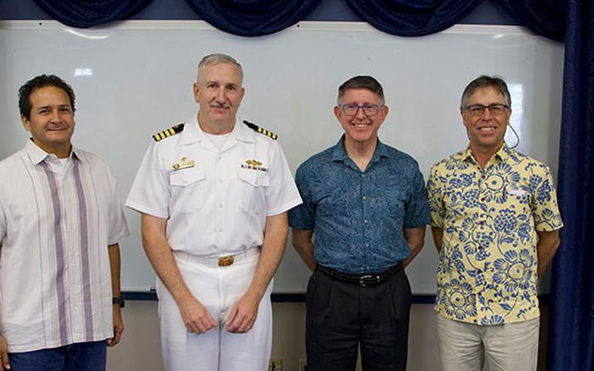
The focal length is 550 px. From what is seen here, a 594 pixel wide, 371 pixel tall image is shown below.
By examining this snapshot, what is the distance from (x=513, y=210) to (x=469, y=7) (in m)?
0.97

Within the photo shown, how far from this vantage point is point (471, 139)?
211 centimetres

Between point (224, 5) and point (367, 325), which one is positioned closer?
point (367, 325)

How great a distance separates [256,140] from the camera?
210 centimetres

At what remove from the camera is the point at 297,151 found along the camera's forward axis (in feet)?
8.48

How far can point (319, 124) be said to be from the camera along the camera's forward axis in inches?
101

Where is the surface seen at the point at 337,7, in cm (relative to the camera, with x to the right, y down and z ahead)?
(18, -81, 254)

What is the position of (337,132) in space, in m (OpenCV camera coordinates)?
(0.19, -0.24, 2.57)

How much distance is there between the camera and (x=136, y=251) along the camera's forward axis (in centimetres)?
264

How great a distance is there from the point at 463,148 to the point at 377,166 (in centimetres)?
62

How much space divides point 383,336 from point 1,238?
139 cm

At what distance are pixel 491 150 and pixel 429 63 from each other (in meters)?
0.63

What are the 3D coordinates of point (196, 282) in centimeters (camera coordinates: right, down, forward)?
(-37, 35, 202)

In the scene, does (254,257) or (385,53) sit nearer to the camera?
(254,257)

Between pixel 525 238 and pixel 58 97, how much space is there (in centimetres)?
174

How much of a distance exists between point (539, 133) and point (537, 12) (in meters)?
0.54

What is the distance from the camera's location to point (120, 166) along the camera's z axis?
2.62 metres

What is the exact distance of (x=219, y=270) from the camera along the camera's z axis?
203 cm

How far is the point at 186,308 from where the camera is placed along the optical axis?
6.47 ft

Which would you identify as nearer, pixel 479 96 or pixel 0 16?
pixel 479 96

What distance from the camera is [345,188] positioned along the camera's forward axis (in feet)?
6.96
